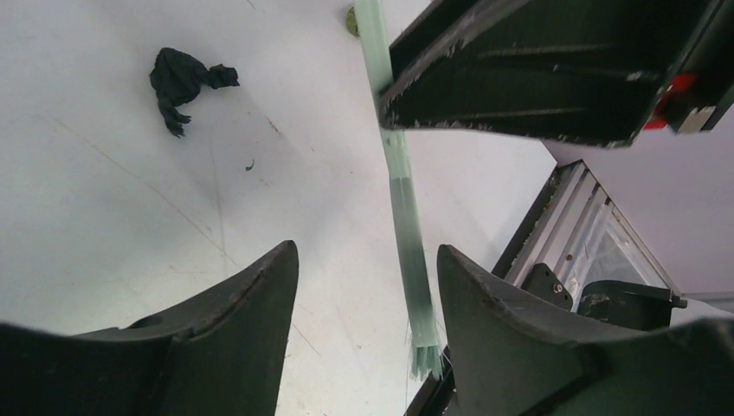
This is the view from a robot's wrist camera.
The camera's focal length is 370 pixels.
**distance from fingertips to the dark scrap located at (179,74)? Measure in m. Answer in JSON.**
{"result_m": 0.253}

